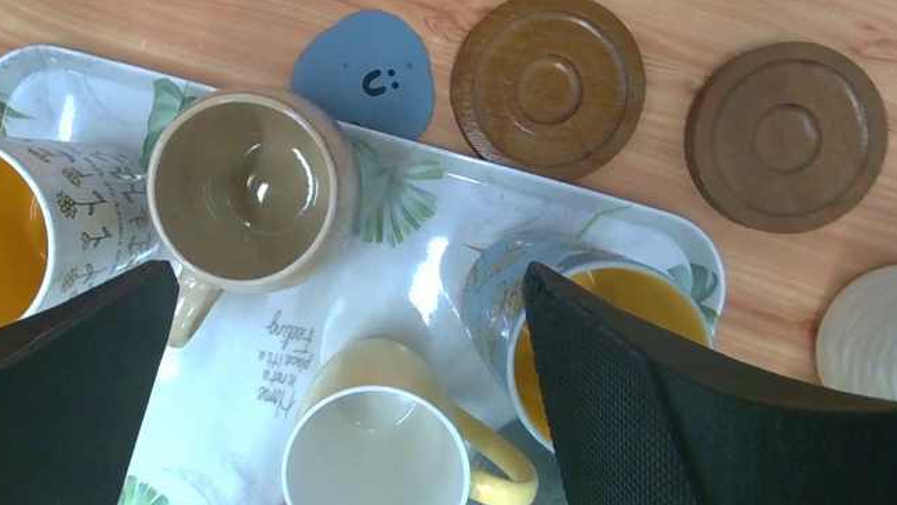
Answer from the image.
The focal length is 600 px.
Is the smooth dark brown coaster at (787, 115) farther from the right or left edge of the photo?
Answer: left
Which way must the camera pan, right or left, for the smooth dark brown coaster at (787, 115) to leave the frame without ever passing the middle?
Answer: left
